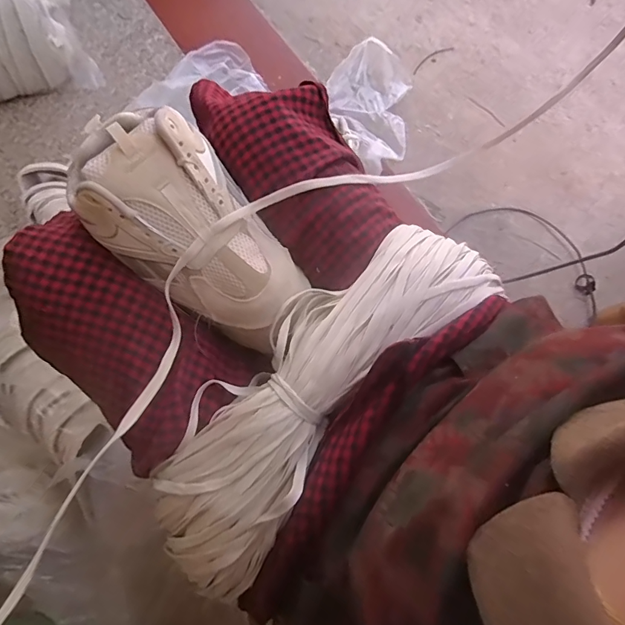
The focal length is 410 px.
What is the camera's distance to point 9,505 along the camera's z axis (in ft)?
1.999

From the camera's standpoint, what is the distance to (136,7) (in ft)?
3.286

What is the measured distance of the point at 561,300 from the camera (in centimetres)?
81.6

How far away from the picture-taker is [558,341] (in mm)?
262

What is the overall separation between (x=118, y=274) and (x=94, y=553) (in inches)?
20.44

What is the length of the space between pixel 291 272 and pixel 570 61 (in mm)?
1094

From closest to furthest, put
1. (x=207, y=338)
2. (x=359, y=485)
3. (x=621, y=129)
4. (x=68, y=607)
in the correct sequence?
(x=359, y=485) → (x=207, y=338) → (x=68, y=607) → (x=621, y=129)

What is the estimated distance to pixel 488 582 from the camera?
0.164 metres

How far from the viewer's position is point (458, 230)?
2.749 ft

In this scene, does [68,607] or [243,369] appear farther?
[68,607]

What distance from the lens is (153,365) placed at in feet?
1.124

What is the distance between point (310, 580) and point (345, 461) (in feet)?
0.294

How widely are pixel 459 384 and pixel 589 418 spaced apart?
11.9cm

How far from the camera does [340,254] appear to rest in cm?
37.4

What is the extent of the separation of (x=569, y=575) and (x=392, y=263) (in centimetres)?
24.9

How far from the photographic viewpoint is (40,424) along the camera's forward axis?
23.99 inches

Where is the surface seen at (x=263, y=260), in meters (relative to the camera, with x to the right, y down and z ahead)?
(-0.042, -0.044, 0.352)

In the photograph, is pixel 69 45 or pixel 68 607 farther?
pixel 69 45

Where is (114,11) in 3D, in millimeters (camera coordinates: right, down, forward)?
(-485, -738, 1005)

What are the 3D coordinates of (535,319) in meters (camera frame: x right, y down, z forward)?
(0.193, 0.006, 0.354)

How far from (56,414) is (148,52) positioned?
0.845 meters

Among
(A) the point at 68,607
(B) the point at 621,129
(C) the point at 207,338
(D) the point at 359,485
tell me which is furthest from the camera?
(B) the point at 621,129

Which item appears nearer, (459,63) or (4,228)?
(4,228)
